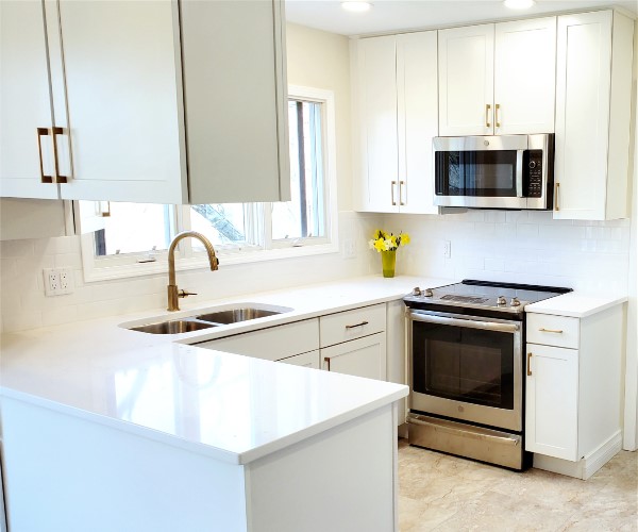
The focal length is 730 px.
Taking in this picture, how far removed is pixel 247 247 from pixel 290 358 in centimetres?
95

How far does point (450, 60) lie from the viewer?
4.12 m

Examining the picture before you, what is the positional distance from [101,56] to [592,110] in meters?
2.62

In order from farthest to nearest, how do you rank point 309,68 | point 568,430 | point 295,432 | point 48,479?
point 309,68, point 568,430, point 48,479, point 295,432

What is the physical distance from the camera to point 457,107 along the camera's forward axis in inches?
162

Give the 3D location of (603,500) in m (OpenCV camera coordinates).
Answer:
(1.34, 1.10, 3.44)

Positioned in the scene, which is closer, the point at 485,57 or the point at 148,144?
the point at 148,144

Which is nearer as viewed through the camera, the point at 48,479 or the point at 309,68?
the point at 48,479

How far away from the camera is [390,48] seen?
14.2 ft

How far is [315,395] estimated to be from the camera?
202 centimetres

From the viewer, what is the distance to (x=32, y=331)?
3.06 metres

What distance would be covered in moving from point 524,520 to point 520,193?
1.64 m

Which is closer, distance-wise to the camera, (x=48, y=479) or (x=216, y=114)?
(x=216, y=114)

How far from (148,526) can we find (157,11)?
1.30 meters

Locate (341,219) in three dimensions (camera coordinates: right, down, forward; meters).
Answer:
(0.14, -0.29, 4.63)

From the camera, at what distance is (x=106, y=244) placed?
3.49m

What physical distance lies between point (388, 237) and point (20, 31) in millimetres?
2795

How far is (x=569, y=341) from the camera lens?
140 inches

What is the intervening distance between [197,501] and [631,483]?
265 cm

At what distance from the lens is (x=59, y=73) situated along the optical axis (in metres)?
2.14

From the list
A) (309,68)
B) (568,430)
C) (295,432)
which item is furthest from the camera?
(309,68)

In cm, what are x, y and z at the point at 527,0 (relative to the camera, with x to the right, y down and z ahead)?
(102, -129, 356)

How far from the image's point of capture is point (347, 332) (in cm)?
370
